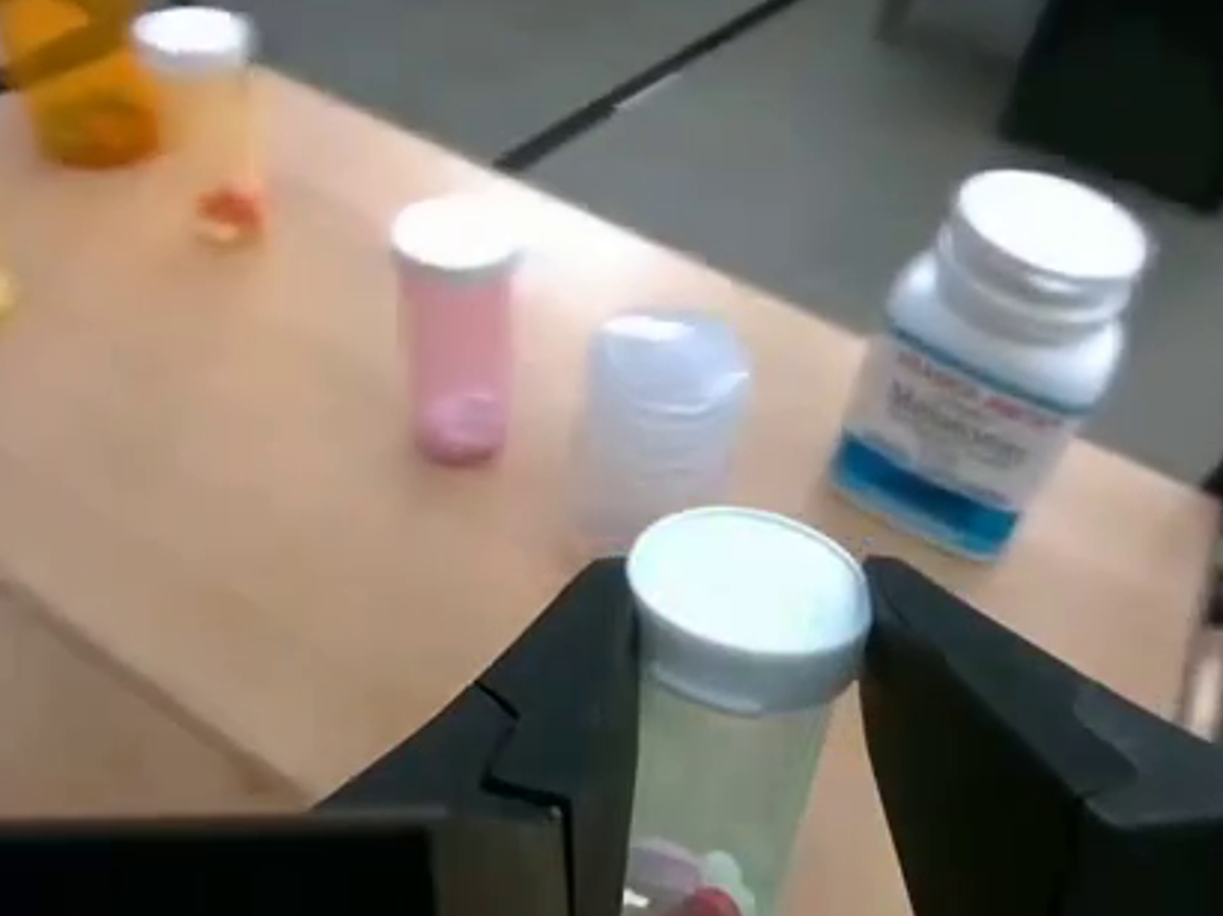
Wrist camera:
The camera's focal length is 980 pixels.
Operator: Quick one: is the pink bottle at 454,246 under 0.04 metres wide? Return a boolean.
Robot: True
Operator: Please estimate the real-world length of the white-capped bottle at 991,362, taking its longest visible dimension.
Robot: 0.087 metres.
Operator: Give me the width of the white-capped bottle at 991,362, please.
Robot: 0.047 metres.
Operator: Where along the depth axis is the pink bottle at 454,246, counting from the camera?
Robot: 0.202 metres.
